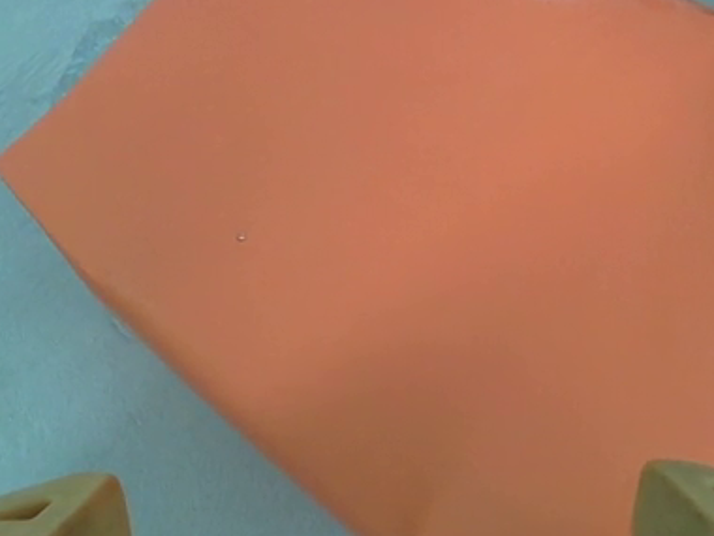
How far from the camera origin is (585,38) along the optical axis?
0.568ft

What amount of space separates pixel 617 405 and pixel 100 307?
19.0cm

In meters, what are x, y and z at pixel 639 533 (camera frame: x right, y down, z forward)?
(0.036, 0.034, 0.094)

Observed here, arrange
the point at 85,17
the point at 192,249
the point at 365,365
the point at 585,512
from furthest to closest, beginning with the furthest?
the point at 85,17 → the point at 192,249 → the point at 365,365 → the point at 585,512

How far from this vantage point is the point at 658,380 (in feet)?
0.458

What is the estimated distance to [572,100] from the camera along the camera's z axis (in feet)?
0.545

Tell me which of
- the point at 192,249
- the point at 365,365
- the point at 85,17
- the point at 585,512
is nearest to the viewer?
the point at 585,512

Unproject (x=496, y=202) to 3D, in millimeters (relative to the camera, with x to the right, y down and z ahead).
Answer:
(31, -15, 161)

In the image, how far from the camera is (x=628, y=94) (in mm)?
163

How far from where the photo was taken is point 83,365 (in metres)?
0.259

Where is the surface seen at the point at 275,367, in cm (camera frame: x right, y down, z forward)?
(-1.8, 2.2, 16.7)

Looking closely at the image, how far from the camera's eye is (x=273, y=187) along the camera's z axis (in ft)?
0.584

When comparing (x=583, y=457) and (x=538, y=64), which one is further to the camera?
(x=538, y=64)

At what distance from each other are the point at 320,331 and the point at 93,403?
0.125m

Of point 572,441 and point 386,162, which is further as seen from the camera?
point 386,162

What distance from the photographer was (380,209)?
0.550 ft

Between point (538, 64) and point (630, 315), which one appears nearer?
point (630, 315)

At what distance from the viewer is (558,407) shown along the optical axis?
14.3 centimetres

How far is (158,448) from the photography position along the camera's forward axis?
24.2cm

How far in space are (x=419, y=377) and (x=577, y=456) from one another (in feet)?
0.113

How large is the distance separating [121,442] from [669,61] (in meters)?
0.200

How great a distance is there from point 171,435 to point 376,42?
5.60 inches

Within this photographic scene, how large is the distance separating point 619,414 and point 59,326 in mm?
202
